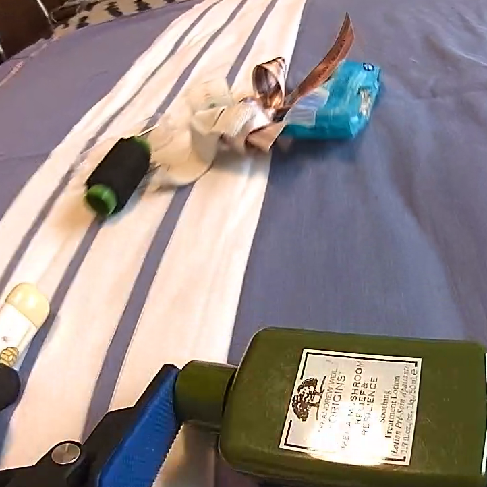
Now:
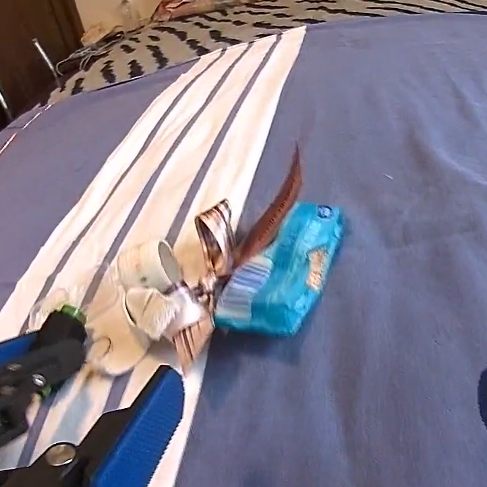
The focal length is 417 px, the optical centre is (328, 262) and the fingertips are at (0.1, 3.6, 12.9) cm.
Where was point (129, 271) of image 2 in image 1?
[198, 99]
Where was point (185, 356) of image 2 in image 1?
[254, 156]
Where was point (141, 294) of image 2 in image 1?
[211, 113]
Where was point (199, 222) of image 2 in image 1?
[259, 70]
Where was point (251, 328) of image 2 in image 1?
[316, 131]
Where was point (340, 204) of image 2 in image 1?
[378, 68]
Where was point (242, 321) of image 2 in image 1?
[307, 127]
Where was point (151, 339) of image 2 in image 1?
[225, 141]
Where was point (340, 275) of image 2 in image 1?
[383, 112]
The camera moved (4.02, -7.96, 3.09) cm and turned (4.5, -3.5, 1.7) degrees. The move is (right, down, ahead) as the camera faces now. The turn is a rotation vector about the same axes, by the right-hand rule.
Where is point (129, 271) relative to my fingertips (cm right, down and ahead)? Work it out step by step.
Same point in image 1: (198, 99)
Lens distortion: too large to triangulate
Estimated depth: about 20.3 cm
Right of the camera: about -10.6 cm
Down from the camera: about 0.5 cm
Offset = (right, down, depth) - fingertips = (-10.6, 0.5, 20.3) - (0.1, 3.6, 12.9) = (-10.7, -3.1, 7.4) cm
Is that point where the fingertips would close? no
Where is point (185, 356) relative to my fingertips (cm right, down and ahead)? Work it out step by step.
Same point in image 1: (254, 156)
Lens distortion: noticeable, but triangulation still works here
With the camera's turn undone = (254, 156) rotated by (-4.5, 3.5, -1.7) degrees = (278, 193)
Disparity in y = 193 - 356 = -163 px
Pixels from centre = 193 - 262 = -69 px
Depth = (focal length * move down - pixels from centre * move ahead) / disparity = (417 * (-7.96) - (-69) * 3.09) / (-163) = (-3319.32 - (-213.21)) / (-163) = -3106.11 / (-163) = 19.1 cm
Right of the camera: about -7.0 cm
Down from the camera: about 4.6 cm
Offset = (right, down, depth) - fingertips = (-7.0, 4.6, 19.1) - (0.1, 3.6, 12.9) = (-7.1, 1.0, 6.2) cm
Is that point where the fingertips would close? no
